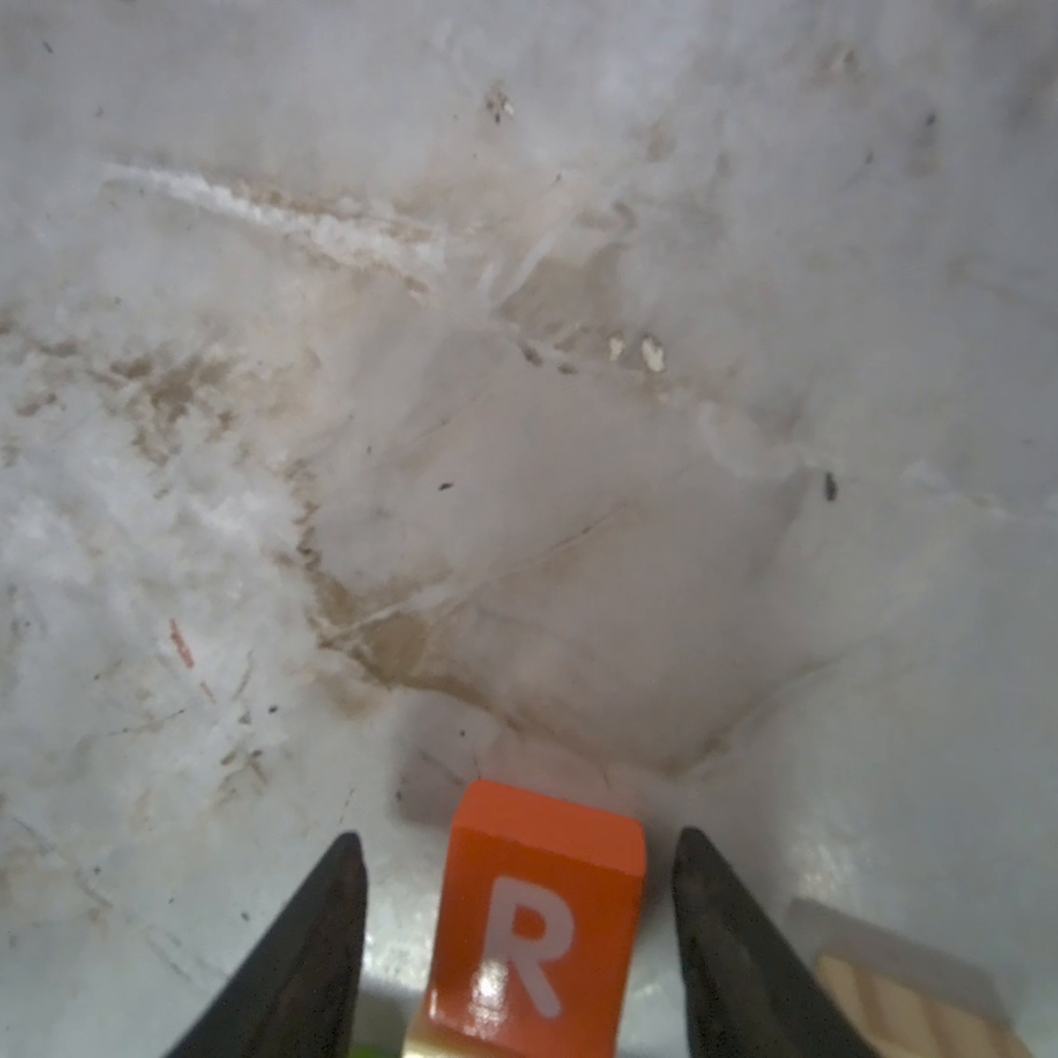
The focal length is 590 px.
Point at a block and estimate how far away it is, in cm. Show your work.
Location: (541, 897)
Opposite edges: (439, 912), (633, 942)
Span in pixels = √((633 − 439)² + (942 − 912)²) = 196 px
Actual span ≈ 2.9 cm
Depth = focal length × actual span ÷ span in pixels = 590 × 2.9 ÷ 196 = 8.7 cm
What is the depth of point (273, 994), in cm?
6.4
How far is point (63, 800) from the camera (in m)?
0.118
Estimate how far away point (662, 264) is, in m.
0.095
